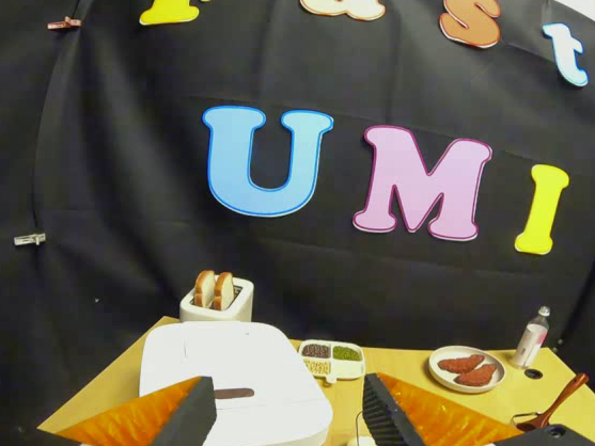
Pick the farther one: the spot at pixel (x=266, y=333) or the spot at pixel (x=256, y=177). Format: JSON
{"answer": "spot at pixel (x=256, y=177)"}
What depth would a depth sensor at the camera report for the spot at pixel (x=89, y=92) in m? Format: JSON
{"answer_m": 0.793}
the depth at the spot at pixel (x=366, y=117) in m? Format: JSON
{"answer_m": 0.816}
